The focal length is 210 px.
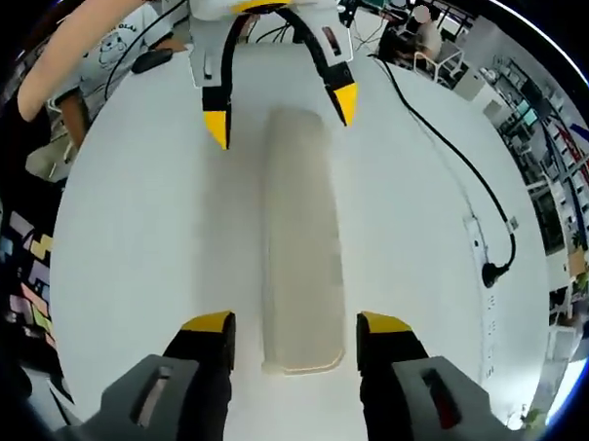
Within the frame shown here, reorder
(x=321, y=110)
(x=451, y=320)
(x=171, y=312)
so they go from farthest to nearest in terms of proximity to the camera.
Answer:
(x=321, y=110), (x=451, y=320), (x=171, y=312)

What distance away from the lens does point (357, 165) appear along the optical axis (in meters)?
0.21

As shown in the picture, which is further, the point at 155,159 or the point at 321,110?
the point at 321,110

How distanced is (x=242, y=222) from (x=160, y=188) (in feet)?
0.31

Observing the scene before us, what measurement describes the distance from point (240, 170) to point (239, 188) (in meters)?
0.02

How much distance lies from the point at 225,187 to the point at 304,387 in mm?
191

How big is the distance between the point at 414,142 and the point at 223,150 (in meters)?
0.26

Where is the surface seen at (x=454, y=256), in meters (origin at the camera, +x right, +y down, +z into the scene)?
(0.197, 0.044, 0.194)

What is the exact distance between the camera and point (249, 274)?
0.518ft

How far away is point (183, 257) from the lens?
0.504ft

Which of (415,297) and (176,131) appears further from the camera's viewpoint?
(176,131)

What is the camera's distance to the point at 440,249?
0.19 m

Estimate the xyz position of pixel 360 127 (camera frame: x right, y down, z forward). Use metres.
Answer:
(0.087, -0.124, 0.243)

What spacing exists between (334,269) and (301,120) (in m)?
0.18

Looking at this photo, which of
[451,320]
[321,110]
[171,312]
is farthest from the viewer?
[321,110]

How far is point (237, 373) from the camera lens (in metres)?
0.12

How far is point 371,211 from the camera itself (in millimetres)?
196

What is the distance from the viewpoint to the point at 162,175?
0.18m

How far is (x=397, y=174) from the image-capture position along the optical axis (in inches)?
8.72

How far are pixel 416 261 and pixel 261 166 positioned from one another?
18.5 centimetres

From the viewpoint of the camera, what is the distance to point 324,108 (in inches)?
9.70

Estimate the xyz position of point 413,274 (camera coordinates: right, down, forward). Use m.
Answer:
(0.120, 0.054, 0.178)

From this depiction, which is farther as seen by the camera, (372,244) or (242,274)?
(372,244)
